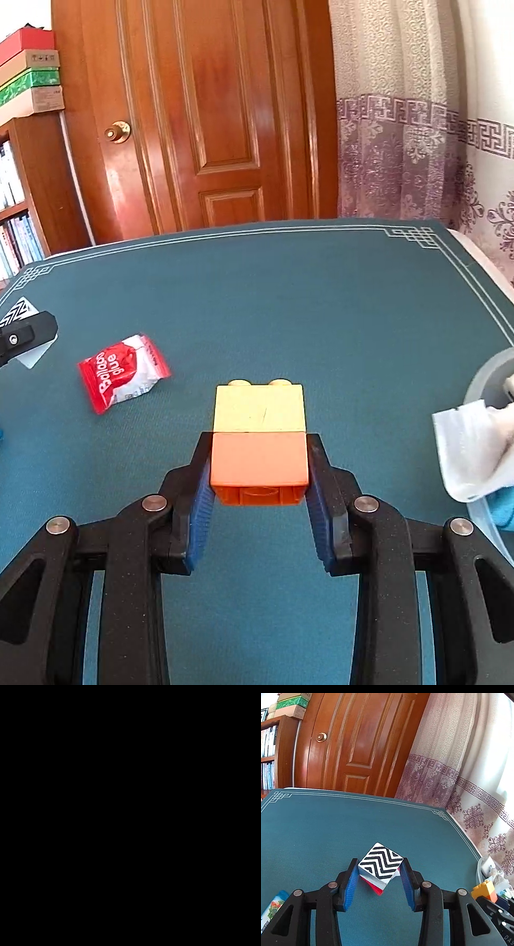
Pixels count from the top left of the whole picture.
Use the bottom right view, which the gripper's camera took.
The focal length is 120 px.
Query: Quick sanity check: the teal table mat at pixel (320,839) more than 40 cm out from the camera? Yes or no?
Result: no
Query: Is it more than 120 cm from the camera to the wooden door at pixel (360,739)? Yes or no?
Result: no
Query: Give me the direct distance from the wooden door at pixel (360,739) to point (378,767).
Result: That's roughly 24.4 cm.
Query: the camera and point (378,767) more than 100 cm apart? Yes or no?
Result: no
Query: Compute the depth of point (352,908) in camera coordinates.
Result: 13.5 cm or so.
